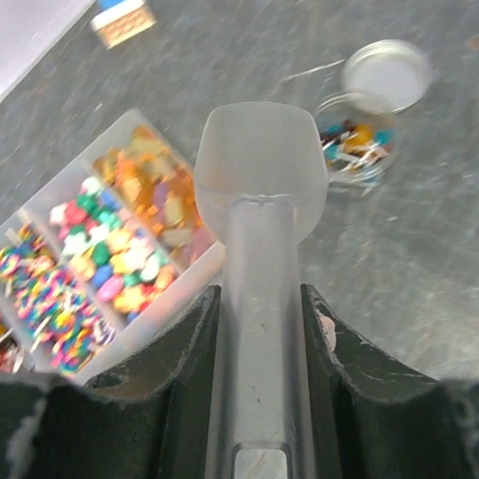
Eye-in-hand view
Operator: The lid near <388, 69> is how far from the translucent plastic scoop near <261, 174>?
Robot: Best guess: 34.3cm.
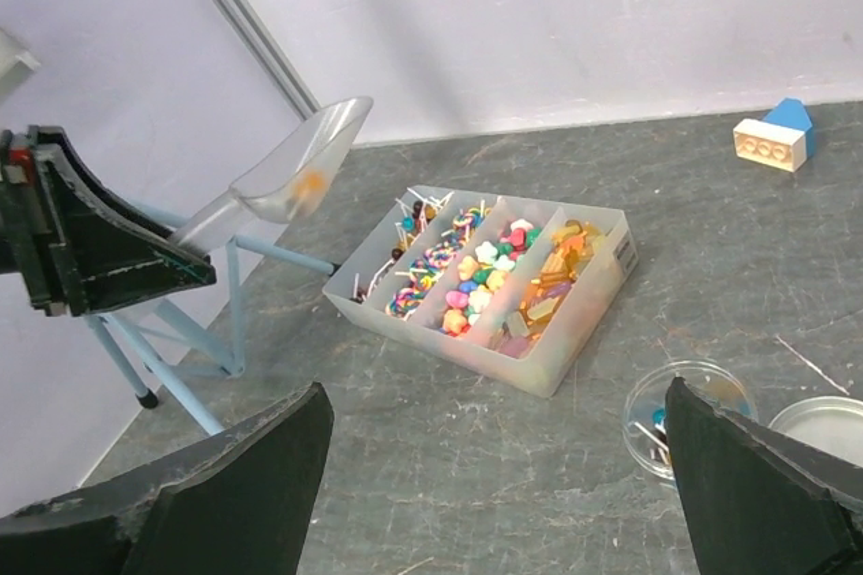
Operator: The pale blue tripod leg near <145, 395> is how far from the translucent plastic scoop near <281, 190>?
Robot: Best guess: 45.9cm.
